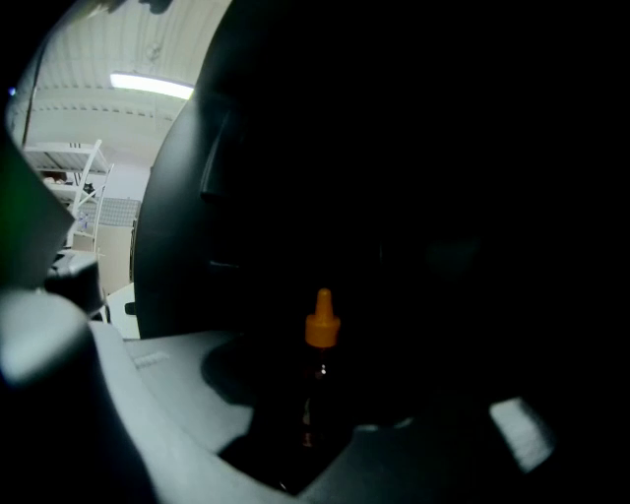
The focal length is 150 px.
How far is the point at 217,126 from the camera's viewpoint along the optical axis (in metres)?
0.09

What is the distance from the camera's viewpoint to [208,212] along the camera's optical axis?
3.47 inches

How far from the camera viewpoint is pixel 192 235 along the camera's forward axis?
0.08 m

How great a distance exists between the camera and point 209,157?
8.6 centimetres

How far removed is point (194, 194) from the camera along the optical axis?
81 mm

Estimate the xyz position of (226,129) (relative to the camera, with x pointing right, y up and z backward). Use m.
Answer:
(-0.073, 0.095, -0.091)

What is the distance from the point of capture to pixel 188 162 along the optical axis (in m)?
0.08

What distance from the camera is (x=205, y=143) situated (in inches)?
3.24

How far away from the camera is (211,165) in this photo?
8.6 centimetres

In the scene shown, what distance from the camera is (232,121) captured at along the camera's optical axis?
9.2 cm
